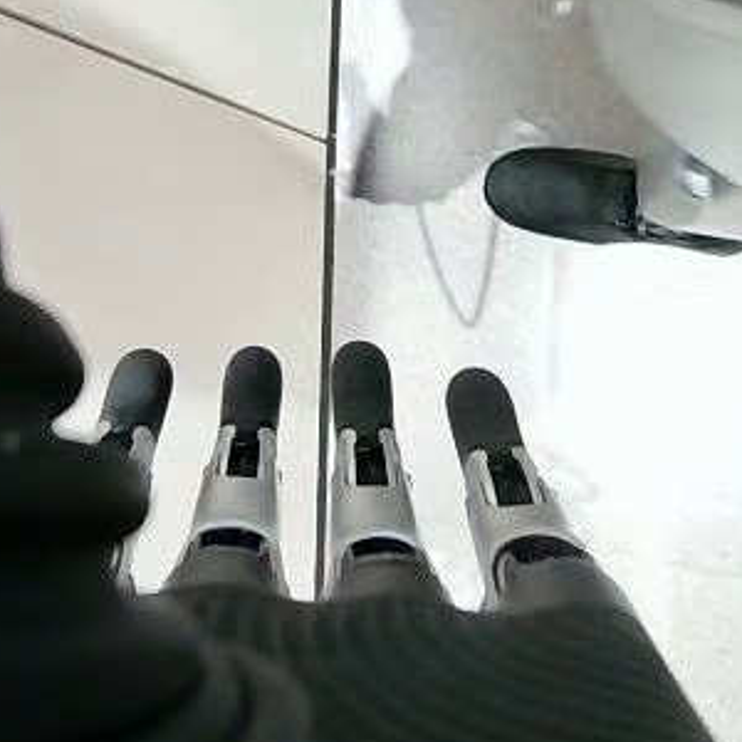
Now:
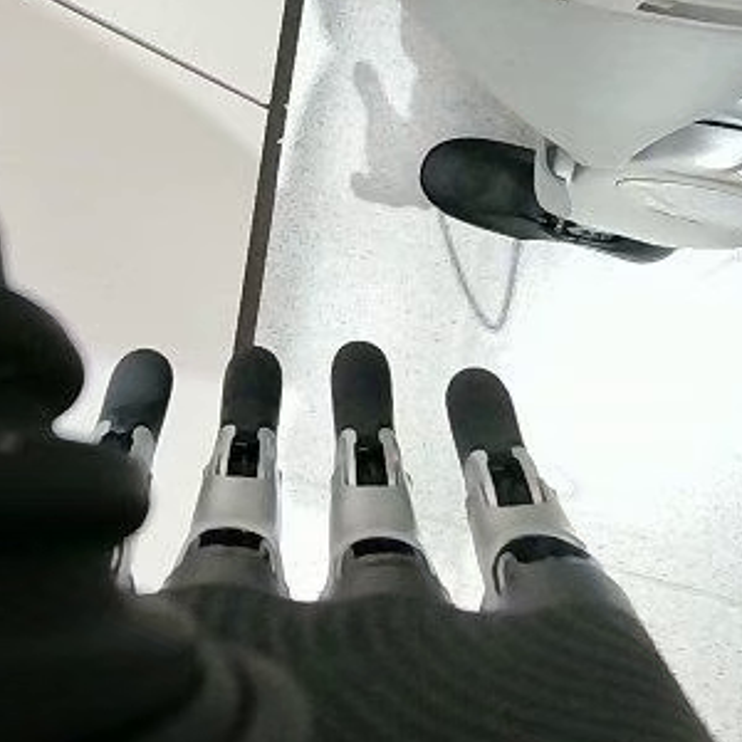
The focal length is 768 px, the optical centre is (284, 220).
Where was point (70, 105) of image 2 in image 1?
[161, 170]
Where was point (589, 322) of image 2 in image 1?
[681, 321]
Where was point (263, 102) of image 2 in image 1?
[318, 135]
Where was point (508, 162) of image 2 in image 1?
[581, 168]
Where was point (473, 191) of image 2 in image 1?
[543, 200]
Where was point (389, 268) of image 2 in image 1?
[462, 287]
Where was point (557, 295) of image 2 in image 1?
[643, 297]
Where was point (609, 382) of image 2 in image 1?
[710, 381]
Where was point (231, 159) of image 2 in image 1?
[298, 197]
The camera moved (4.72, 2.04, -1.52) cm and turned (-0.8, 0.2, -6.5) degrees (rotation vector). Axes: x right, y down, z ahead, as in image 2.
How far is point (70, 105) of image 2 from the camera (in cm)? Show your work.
In image 1: (161, 170)
Lens distortion: small
Corrected for the turn = (161, 170) rotated by (0.8, -0.2, 6.5) degrees = (165, 145)
Parallax in x = 165 - 70 = 95 px
Pixels from centre = 165 - 284 = -119 px
Depth = (focal length · move right - pixels from centre · move ahead) / parallax = (768 · 4.72 - (-119) · (-1.52)) / 95 = (3624.96 - 180.88) / 95 = 3444.08 / 95 = 36.3 cm
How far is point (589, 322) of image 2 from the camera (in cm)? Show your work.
In image 1: (681, 321)
Lens distortion: too large to triangulate
Estimated depth ≈ 59.3 cm
